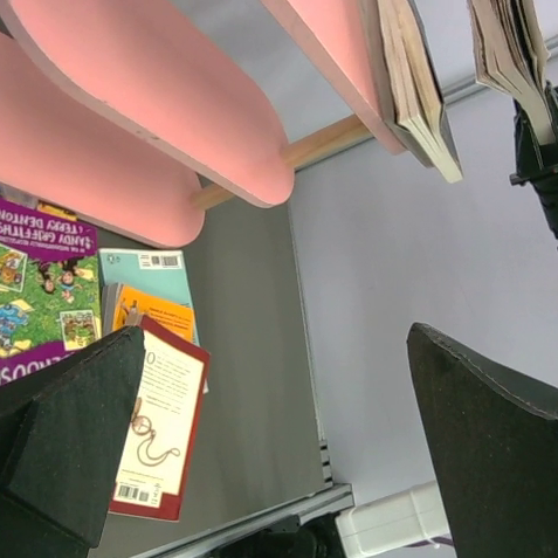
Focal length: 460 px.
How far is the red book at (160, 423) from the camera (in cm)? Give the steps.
Real size ≈ 19.6 cm
Edges: (146, 517), (175, 334)
Size in pixels = √((175 − 146)² + (517 − 334)²) = 185 px
Depth = focal length × real size ÷ size in pixels = 460 × 19.6 ÷ 185 = 48.7 cm
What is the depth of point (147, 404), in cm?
49.5
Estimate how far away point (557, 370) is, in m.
0.760
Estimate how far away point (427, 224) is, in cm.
92.5
